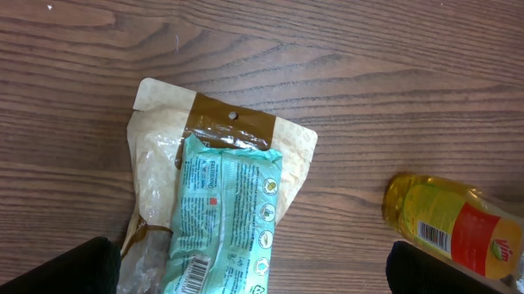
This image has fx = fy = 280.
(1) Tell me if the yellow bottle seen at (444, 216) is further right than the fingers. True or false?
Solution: True.
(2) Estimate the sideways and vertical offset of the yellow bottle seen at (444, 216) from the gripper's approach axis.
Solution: Right 15 cm, down 7 cm.
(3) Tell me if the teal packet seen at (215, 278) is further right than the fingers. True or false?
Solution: False.
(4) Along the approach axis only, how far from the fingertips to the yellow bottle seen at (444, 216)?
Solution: About 10 cm.
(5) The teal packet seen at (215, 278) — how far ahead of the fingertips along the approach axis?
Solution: About 7 cm.
